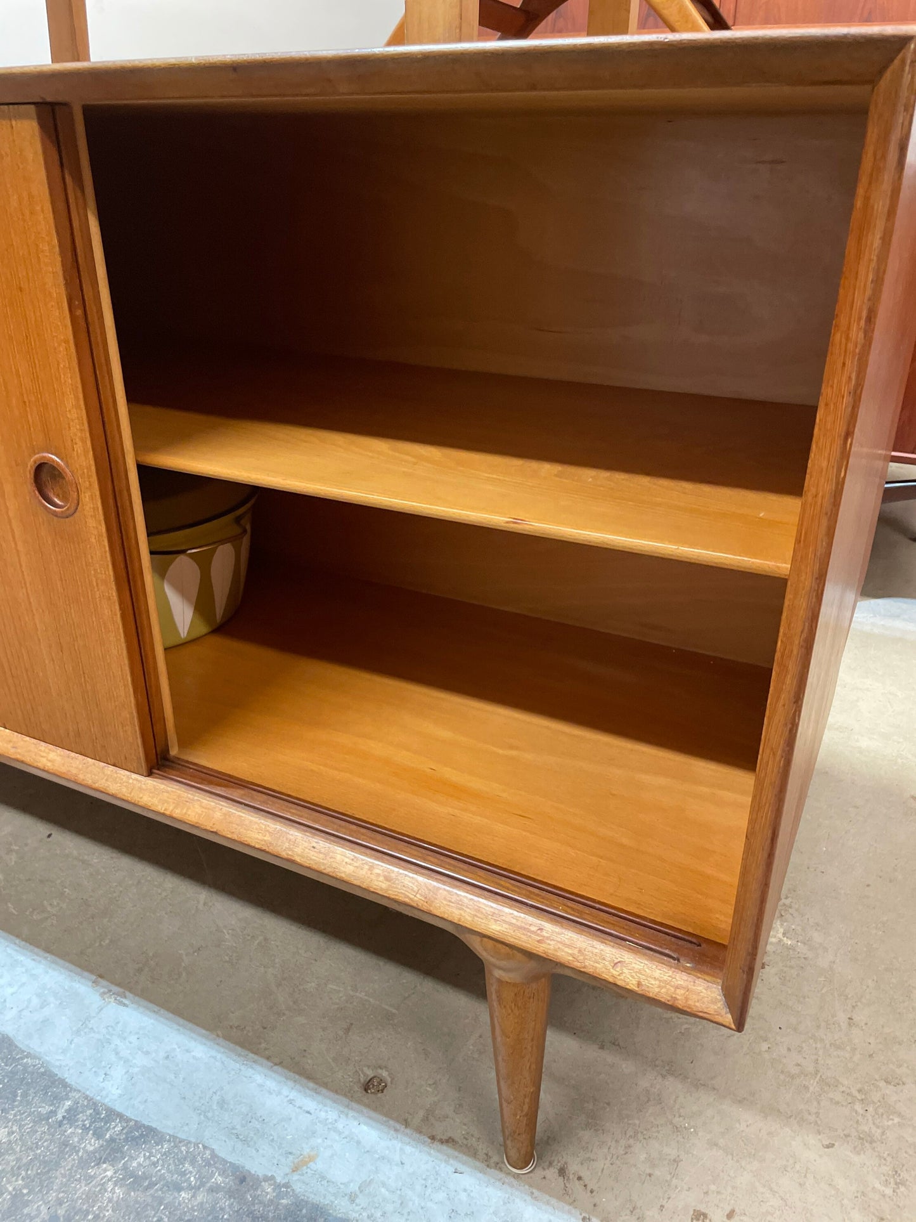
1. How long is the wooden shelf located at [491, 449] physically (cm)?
It's about 49.8 centimetres long.
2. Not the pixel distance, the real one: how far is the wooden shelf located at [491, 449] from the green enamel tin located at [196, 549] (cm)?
They're about 33.8 centimetres apart.
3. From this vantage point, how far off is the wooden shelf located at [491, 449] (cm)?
Estimated at 84.2 centimetres.
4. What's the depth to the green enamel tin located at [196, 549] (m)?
Close to 1.045 metres.
